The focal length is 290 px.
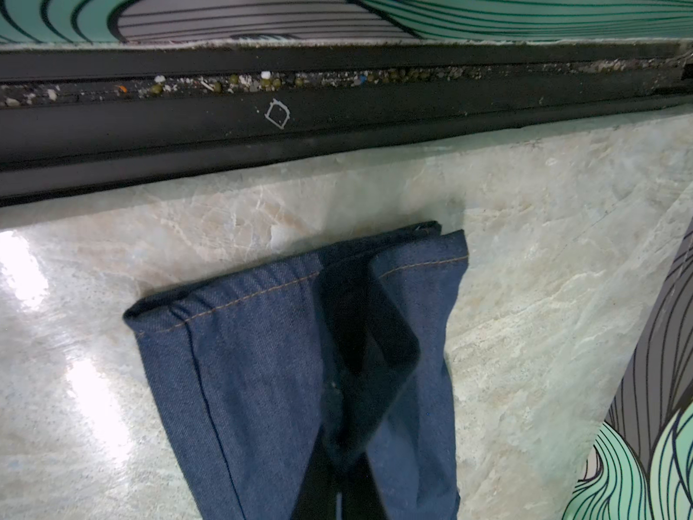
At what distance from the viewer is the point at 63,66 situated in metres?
0.122

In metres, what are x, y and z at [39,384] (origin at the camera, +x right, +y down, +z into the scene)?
(-0.128, 0.049, 0.115)

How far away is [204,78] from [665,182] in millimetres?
376

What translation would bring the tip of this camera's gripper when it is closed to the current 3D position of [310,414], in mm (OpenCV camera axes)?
(-18, 33, 76)

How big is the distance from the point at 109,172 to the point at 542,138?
23.6 centimetres

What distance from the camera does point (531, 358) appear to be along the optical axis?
11.11 inches

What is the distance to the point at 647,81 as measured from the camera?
0.933 feet

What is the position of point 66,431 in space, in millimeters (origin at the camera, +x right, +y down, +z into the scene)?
(-128, 73, 126)

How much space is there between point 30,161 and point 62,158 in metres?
0.012

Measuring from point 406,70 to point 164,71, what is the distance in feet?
0.461

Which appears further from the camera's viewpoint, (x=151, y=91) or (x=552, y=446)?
(x=552, y=446)

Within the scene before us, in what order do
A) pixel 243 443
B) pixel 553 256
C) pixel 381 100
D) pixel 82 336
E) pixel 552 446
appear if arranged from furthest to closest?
1. pixel 552 446
2. pixel 553 256
3. pixel 381 100
4. pixel 243 443
5. pixel 82 336

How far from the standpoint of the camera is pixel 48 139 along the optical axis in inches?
4.97

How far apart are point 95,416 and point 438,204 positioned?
20.0 cm

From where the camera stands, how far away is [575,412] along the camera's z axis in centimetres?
38.0

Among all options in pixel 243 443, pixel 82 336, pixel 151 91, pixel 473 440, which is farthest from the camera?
pixel 473 440

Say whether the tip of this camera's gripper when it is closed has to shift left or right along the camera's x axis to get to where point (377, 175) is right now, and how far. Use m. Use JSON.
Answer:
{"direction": "right", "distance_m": 0.019}

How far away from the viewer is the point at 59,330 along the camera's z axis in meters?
0.112

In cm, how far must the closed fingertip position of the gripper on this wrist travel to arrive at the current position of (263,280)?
7.0

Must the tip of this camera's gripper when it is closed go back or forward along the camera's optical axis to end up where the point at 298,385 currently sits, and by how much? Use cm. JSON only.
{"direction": "forward", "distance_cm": 6.7}

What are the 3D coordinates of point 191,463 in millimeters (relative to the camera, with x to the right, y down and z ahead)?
(-84, 103, 152)

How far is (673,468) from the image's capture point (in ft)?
1.305

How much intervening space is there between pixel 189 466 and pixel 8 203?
0.462ft

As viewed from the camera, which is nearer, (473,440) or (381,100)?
(381,100)

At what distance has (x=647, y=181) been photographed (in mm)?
257

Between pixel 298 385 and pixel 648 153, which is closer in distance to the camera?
pixel 298 385

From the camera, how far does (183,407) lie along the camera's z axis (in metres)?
0.139
